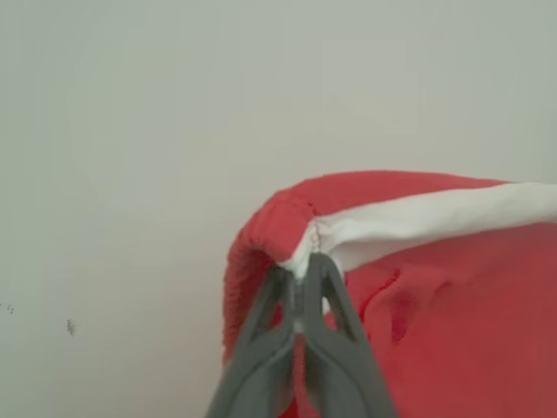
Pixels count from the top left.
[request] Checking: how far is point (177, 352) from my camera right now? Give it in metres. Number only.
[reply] 0.297
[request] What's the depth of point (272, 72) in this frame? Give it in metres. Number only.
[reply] 0.294
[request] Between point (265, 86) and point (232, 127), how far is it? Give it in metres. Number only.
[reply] 0.032
